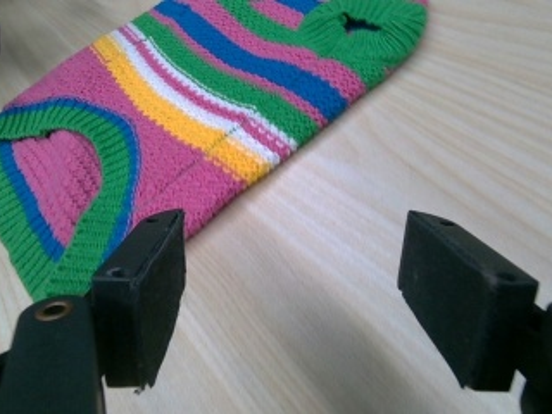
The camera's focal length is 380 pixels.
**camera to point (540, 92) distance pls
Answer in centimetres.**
17.5 centimeters

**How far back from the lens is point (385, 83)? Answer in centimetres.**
19.3 centimeters

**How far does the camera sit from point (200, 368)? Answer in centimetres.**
13.6 centimeters

